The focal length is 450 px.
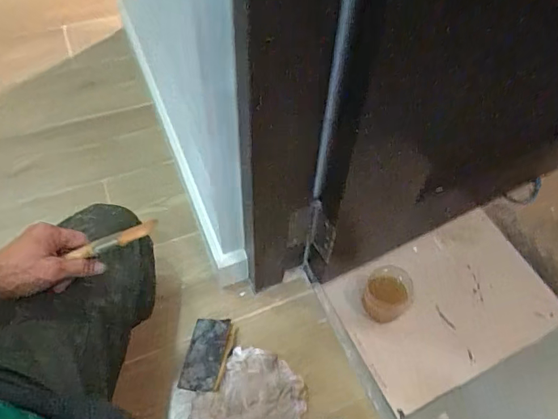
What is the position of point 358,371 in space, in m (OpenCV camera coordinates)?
(0.134, 0.274, 0.755)

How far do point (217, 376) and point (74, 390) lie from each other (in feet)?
0.852

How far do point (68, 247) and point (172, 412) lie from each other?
33.1cm

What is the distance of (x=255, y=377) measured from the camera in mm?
717

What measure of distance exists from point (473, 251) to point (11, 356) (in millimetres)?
793

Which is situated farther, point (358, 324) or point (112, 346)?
point (358, 324)

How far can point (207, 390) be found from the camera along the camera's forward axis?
2.321 feet

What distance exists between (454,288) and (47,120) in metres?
1.041

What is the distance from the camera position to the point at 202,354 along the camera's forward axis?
2.451 ft

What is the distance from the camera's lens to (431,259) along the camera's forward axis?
2.858 feet

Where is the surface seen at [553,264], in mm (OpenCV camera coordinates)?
(556, 112, 894)

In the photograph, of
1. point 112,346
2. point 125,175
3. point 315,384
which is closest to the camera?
point 112,346

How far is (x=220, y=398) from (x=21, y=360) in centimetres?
30.7

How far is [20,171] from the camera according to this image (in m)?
1.045

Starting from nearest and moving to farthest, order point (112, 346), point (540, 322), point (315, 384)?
point (112, 346) → point (315, 384) → point (540, 322)

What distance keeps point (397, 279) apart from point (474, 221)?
28.4 centimetres

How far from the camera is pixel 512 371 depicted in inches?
29.94

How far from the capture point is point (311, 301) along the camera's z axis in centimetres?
80.7

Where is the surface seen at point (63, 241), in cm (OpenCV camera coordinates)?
(-25.3, 3.7, 53.1)

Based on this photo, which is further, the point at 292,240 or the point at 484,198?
the point at 484,198

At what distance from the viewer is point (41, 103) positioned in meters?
1.170

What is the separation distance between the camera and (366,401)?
28.49 inches

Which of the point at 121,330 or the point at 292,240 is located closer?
the point at 121,330
